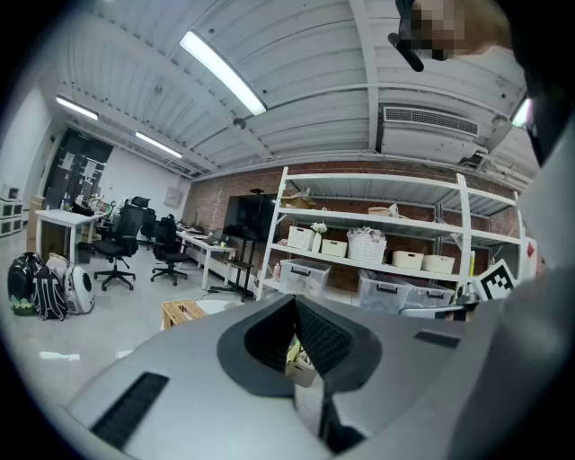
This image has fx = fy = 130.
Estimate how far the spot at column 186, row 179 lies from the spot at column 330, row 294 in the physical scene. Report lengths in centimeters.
About 573.4 centimeters
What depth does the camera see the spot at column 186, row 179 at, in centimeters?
About 415.5 centimeters
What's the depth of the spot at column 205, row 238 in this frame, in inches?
About 99.9 inches
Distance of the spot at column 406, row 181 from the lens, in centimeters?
About 104.0 centimeters
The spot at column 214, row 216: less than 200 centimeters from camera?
No
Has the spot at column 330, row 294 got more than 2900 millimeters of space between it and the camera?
No
